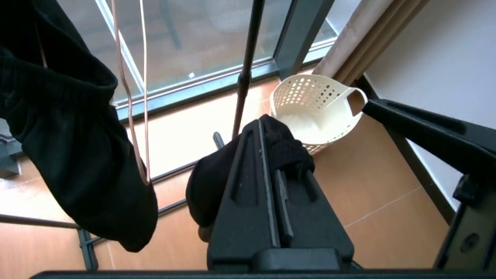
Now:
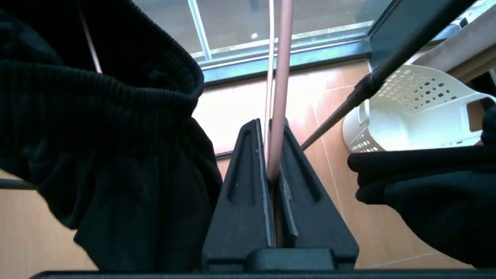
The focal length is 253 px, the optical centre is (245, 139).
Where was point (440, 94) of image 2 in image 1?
[330, 94]
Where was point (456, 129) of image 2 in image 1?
[346, 117]
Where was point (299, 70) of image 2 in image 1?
[224, 92]
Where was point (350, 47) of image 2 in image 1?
[262, 68]
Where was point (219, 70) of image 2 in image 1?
[155, 100]
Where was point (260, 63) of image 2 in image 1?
[188, 90]
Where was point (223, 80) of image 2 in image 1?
[158, 109]
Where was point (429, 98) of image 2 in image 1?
[324, 98]
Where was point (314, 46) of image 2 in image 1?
[232, 71]
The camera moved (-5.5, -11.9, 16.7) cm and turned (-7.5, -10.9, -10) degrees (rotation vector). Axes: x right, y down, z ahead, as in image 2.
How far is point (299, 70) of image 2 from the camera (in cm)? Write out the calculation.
In image 1: (224, 92)
Lens distortion: small
With the camera's turn undone = (224, 92) rotated by (7.5, 10.9, 10) degrees = (284, 58)
Parallax in x = 284 - 299 = -15 px
Pixels from centre = 284 - 245 = 39 px
Depth = (focal length * move right - pixels from centre * move ahead) / parallax = (253 * (-5.5) - 39 * 16.7) / (-15) = (-1391.5 - 651.3) / (-15) = -2042.8 / (-15) = 136.2 cm
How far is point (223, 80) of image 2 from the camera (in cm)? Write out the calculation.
In image 1: (158, 109)
Lens distortion: small
With the camera's turn undone = (158, 109) rotated by (7.5, 10.9, 10) degrees = (216, 66)
Parallax in y = 66 - 80 = -14 px
Pixels from centre = 66 - 139 = -73 px
Depth = (focal length * move down - pixels from centre * move ahead) / parallax = (253 * (-11.9) - (-73) * 16.7) / (-14) = (-3010.7 - (-1219.1)) / (-14) = -1791.6 / (-14) = 128.0 cm
